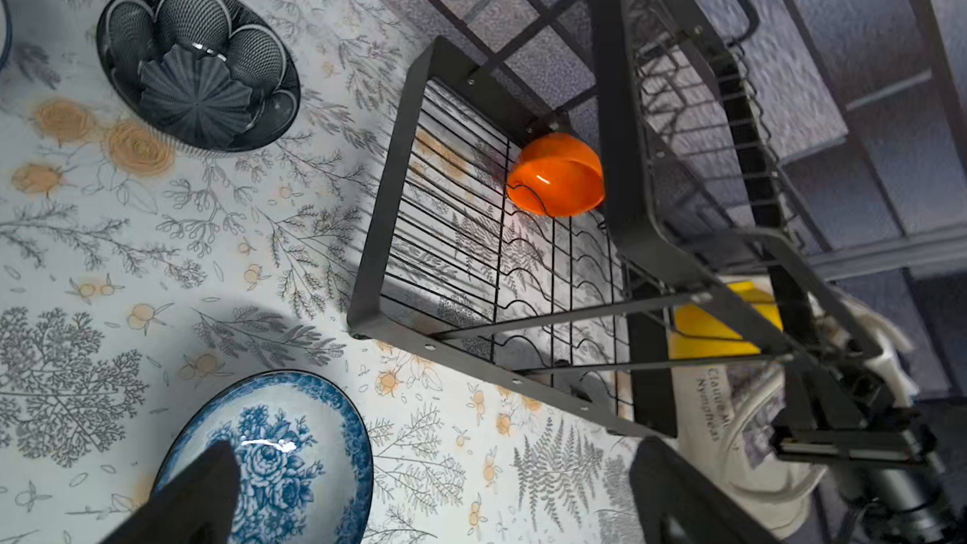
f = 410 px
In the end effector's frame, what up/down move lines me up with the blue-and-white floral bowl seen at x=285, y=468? down by 15.7 cm
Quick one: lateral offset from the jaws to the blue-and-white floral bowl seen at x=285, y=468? left by 9.3 cm
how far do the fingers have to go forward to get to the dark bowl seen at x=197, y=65 24.5 cm
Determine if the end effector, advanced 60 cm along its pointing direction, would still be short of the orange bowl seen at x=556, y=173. no
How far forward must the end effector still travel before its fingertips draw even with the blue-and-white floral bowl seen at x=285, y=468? 10.3 cm
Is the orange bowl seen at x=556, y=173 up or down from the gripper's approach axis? down
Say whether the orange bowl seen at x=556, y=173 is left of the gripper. no
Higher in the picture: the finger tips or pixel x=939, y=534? the finger tips
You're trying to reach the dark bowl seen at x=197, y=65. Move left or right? left
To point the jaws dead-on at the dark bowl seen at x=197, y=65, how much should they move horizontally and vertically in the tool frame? left by 16.7 cm and up by 5.4 cm
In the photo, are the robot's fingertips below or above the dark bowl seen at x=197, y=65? below
